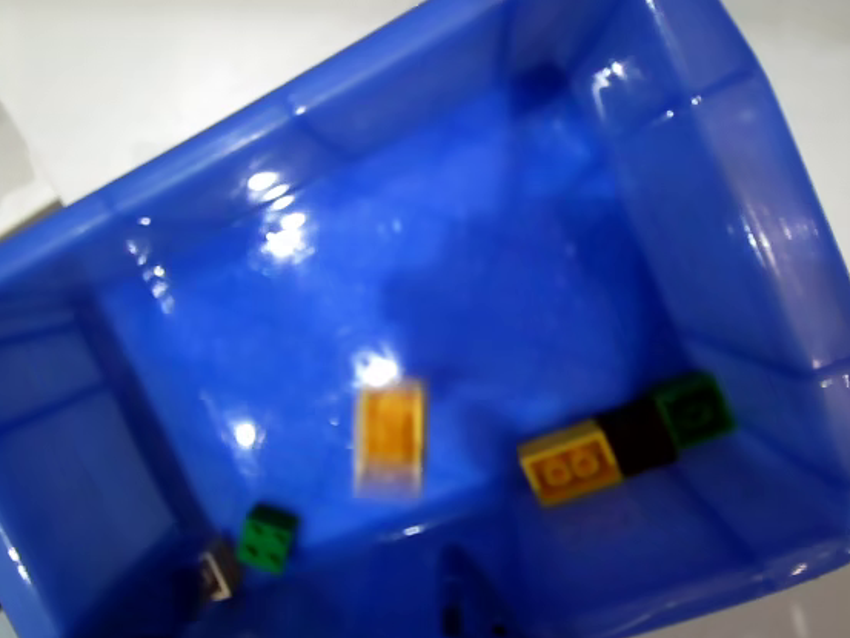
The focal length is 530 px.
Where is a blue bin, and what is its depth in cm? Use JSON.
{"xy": [757, 246], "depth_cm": 11.1}
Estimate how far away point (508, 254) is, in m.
0.181
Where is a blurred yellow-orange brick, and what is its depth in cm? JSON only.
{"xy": [389, 437], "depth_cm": 19.5}
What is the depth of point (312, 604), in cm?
18.2
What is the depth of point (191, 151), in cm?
12.4
